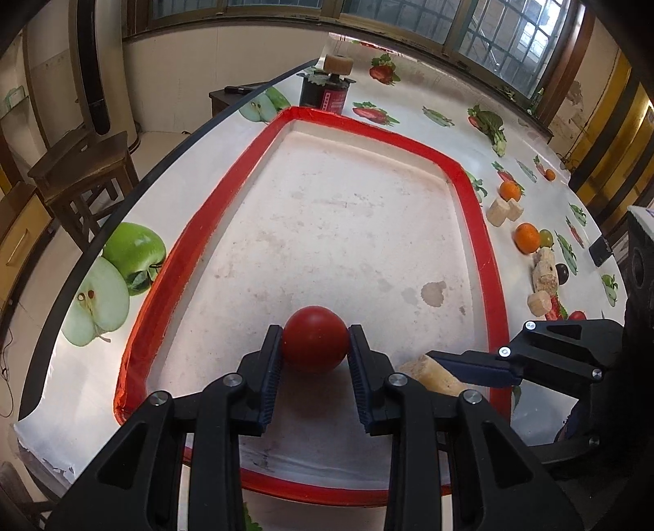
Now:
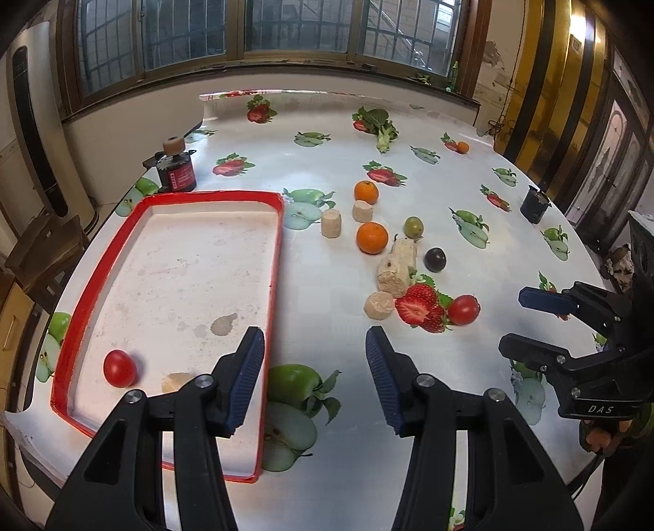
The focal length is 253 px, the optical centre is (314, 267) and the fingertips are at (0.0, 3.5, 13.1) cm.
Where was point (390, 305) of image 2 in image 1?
[548, 305]
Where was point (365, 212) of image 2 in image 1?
[518, 211]
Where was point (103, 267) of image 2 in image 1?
[238, 173]
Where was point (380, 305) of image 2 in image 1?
[545, 303]
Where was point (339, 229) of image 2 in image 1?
[503, 220]
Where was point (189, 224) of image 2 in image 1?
[353, 157]
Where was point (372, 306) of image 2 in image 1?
[541, 303]
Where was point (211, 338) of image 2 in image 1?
[423, 308]
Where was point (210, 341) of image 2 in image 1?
[423, 311]
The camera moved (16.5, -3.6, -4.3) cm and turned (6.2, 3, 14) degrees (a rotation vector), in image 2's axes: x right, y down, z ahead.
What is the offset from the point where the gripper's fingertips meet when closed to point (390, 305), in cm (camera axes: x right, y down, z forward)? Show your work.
Same point in image 1: (548, 305)
Lens distortion: too large to triangulate
Depth ≈ 22.3 cm
Right of the camera ≈ 7.0 cm
Down from the camera ≈ 3.5 cm
From the fingertips = (right, down, depth) - fingertips = (7.0, 3.5, 22.3) - (0.0, 3.5, 13.1) = (7.0, 0.0, 9.2) cm
Between the fingers? no
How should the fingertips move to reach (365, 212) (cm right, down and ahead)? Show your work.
Same point in image 1: (518, 211)
Lens distortion: too large to triangulate
Depth ≈ 30.7 cm
Right of the camera ≈ 6.4 cm
Down from the camera ≈ -7.0 cm
From the fingertips = (right, down, depth) - fingertips = (6.4, -7.0, 30.7) - (0.0, 3.5, 13.1) = (6.4, -10.5, 17.6) cm
Between the fingers? no
